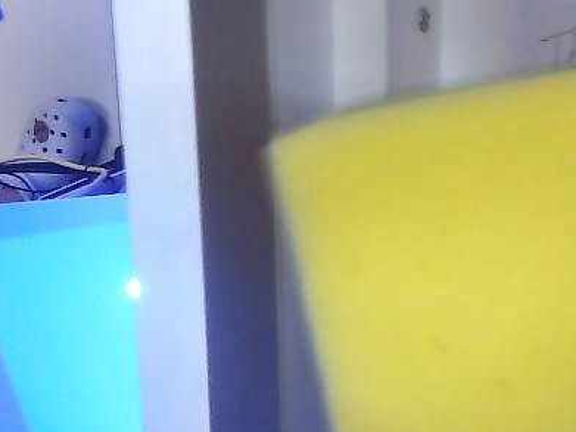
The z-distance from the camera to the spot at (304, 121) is 0.196 m.
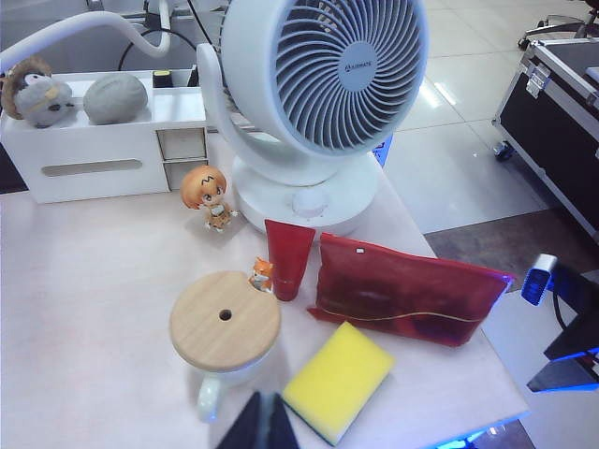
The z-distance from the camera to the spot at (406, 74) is 0.453 m.
